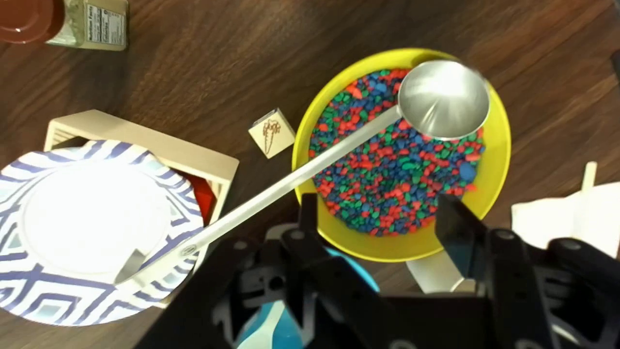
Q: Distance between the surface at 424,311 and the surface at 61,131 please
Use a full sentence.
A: A string stretched from the surface at 424,311 to the surface at 61,131 would measure 27.4 centimeters.
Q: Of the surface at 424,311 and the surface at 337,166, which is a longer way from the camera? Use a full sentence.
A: Between the surface at 424,311 and the surface at 337,166, the one lying at greater depth is the surface at 337,166.
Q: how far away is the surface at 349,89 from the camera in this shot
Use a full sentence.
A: As far as I can tell, the surface at 349,89 is 28.3 centimeters from the camera.
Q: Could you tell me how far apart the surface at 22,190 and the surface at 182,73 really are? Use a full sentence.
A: In the real scene, the surface at 22,190 and the surface at 182,73 are separated by 14.5 centimeters, point to point.
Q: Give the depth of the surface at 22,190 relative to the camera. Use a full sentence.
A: The surface at 22,190 lies at roughly 23.9 centimeters from the camera.
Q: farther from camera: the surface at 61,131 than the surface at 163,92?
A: Nope
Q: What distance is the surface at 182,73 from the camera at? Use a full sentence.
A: The image puts the surface at 182,73 at a depth of 30.8 centimeters.
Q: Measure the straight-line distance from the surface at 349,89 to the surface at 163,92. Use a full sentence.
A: The vector from the surface at 349,89 to the surface at 163,92 has a length of 16.3 centimeters.
